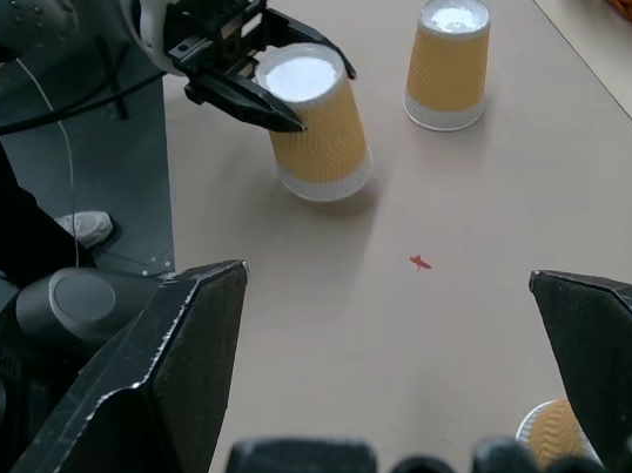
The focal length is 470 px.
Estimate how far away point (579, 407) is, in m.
0.085
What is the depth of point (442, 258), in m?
0.333
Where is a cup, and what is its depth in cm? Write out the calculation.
Pixel: (443, 100)
Opposite edges: (411, 59), (486, 65)
Apparent size = √((486 - 411)² + (65 - 59)²) = 75 px
Actual size ≈ 5.9 cm
Distance = focal length · actual size / apparent size = 470 · 5.9 / 75 = 37.0 cm
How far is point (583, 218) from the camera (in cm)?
34.6
